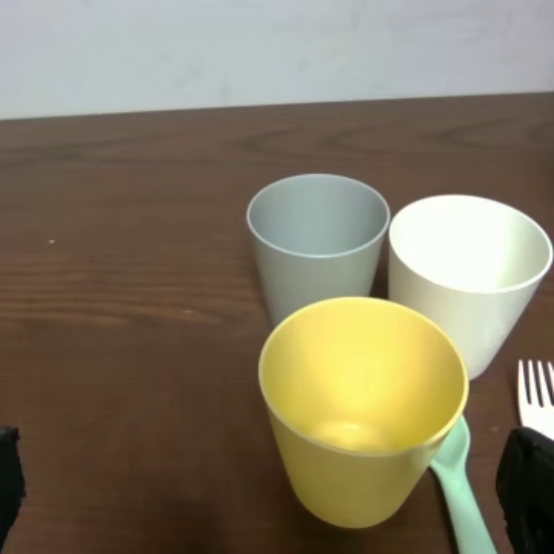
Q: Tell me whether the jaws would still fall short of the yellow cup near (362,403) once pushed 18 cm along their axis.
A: nope
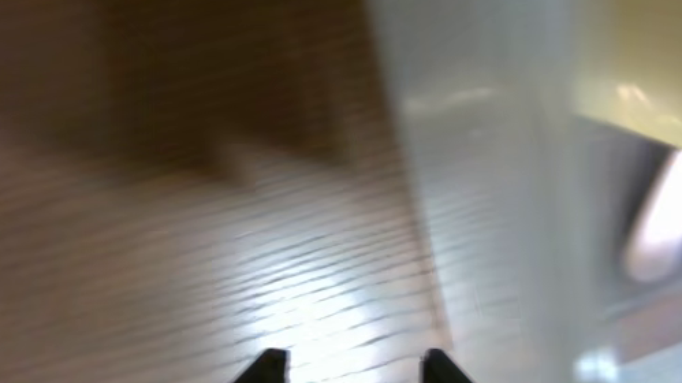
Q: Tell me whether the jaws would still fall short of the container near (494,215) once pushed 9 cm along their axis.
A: nope
